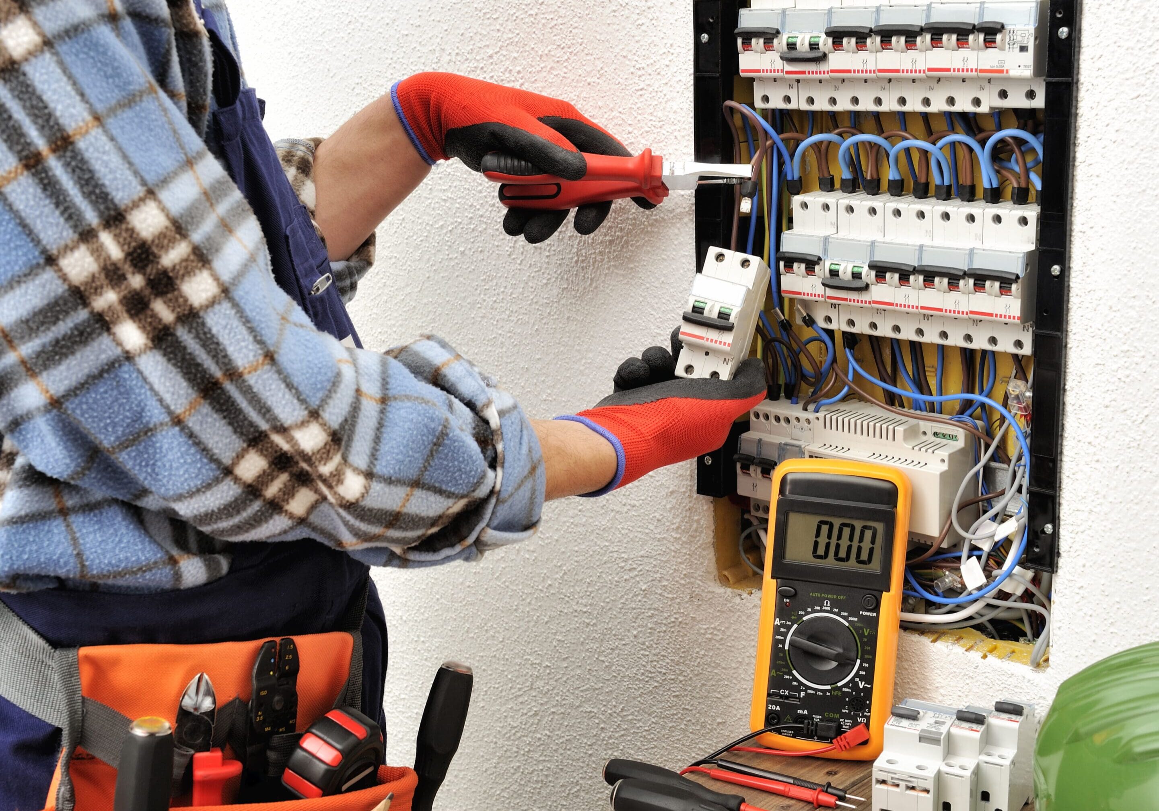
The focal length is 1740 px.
<question>Width of the red handled tool seen at [603, 180] please. No need to be exact. Reply in plain English.</question>
<answer>Around 3 cm across.</answer>
<question>Width of the red work glove seen at [507, 131] please. No need to be exact. Reply in plain English.</question>
<answer>Around 9 cm across.</answer>
<question>Width of the yellow multimeter please. No need to be exact. Reply in plain English.</question>
<answer>Around 9 cm across.</answer>
<question>How long is the yellow multimeter, measured along its longest visible side? No need to be exact. Reply in plain English.</question>
<answer>I'd put the yellow multimeter at 19 cm.</answer>
<question>Figure out the length of the red handled tool seen at [603, 180]. No need to be exact. Reply in plain English.</question>
<answer>I make the red handled tool seen at [603, 180] about 17 cm.</answer>
<question>From the camera, how far is the red work glove seen at [507, 131]? No need to be exact. Reply in plain English.</question>
<answer>Depth: 112 cm.</answer>
